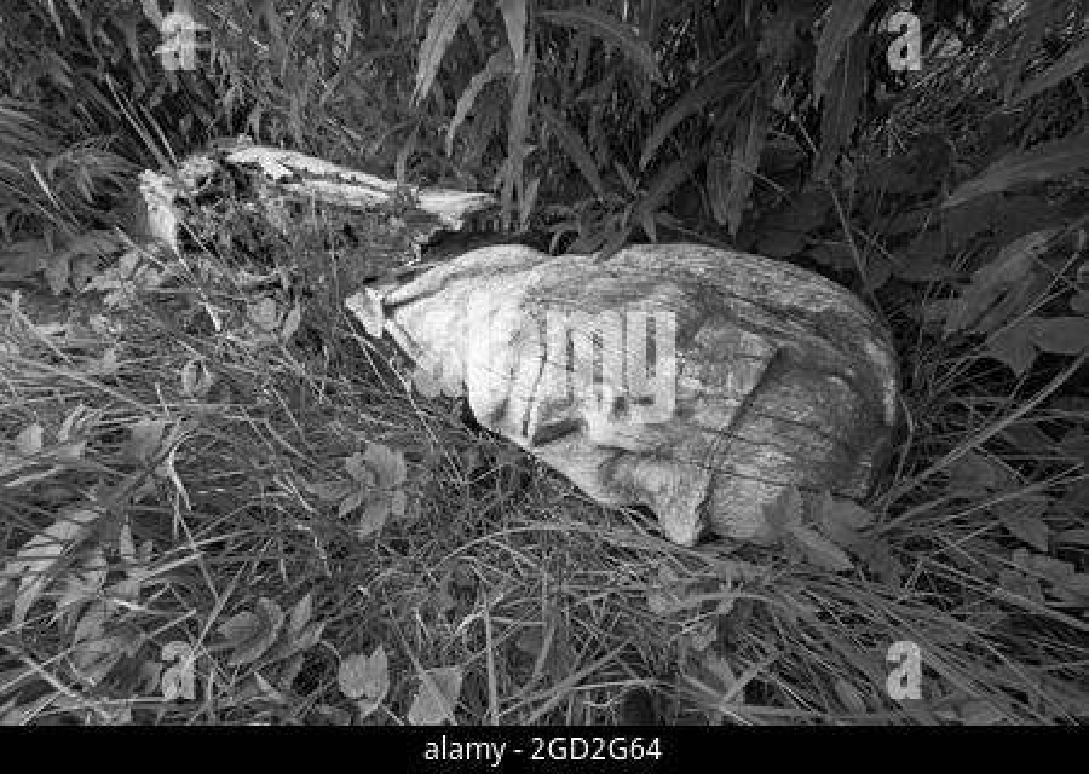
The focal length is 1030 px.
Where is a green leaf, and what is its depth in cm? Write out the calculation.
Position in the image: (519, 131)
Edge pixels: (506, 216), (531, 42)
Apparent size = √((531 - 506)² + (216 - 42)²) = 176 px
True size ≈ 16.5 cm
Depth = focal length × true size / apparent size = 1030 × 16.5 / 176 = 96.6 cm
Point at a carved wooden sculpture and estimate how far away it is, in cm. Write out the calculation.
Position in the image: (615, 349)
Edge pixels: (151, 175), (884, 451)
Apparent size = √((884 - 151)² + (451 - 175)²) = 783 px
True size ≈ 77.3 cm
Depth = focal length × true size / apparent size = 1030 × 77.3 / 783 = 101.7 cm
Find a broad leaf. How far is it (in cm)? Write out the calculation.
Position in the image: (843, 102)
Edge pixels: (821, 177), (862, 32)
Apparent size = √((862 - 821)² + (177 - 32)²) = 151 px
True size ≈ 14.0 cm
Depth = focal length × true size / apparent size = 1030 × 14.0 / 151 = 95.5 cm
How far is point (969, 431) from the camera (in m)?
1.077
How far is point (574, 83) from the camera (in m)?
1.101
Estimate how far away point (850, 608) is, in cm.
96.5
